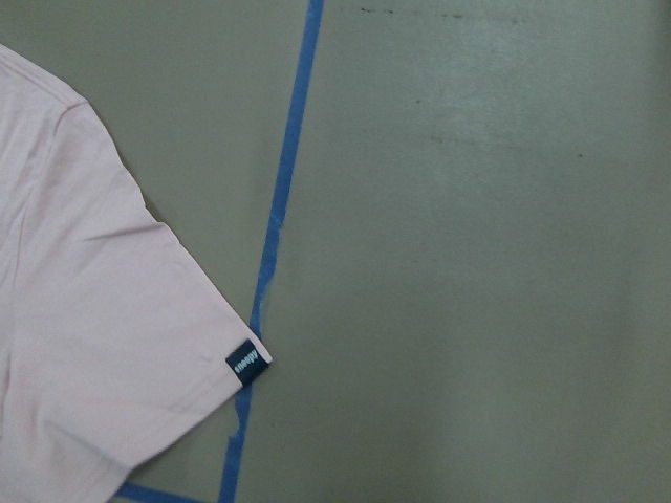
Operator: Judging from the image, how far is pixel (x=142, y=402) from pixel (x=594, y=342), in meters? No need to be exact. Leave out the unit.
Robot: 0.28
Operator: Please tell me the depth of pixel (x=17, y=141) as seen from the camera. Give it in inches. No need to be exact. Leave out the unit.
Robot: 13
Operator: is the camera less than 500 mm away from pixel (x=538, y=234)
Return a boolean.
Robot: True
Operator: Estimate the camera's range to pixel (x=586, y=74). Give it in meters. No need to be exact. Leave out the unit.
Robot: 0.29
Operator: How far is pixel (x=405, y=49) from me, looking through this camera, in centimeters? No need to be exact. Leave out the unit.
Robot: 31
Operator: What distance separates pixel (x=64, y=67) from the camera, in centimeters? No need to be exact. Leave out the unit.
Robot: 34
